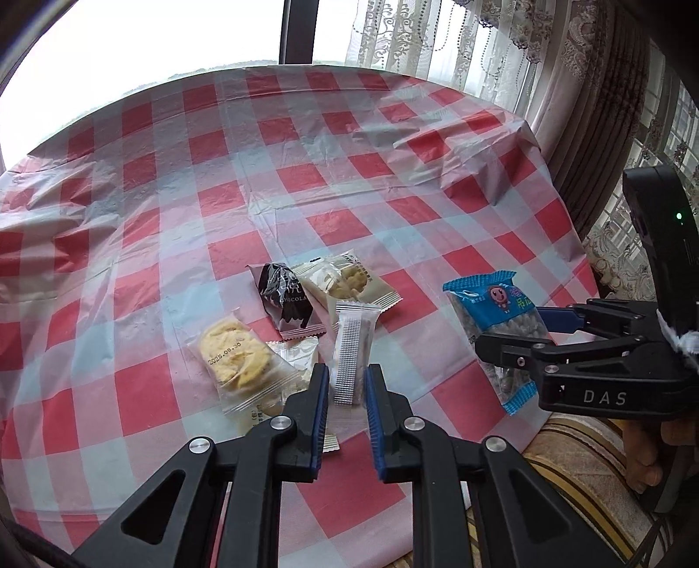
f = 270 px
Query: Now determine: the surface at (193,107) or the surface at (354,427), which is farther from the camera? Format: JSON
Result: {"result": "surface at (193,107)"}
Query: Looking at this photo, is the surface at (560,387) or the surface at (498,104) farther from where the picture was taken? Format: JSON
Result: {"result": "surface at (498,104)"}
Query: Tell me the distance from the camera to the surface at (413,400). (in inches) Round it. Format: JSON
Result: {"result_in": 7}
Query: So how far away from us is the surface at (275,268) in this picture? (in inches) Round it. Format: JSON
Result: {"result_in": 9}
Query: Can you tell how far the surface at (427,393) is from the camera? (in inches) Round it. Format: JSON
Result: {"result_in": 7}
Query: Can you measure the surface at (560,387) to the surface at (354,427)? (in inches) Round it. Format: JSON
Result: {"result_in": 5}
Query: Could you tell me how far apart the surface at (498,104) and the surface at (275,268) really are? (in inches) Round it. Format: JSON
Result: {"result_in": 42}
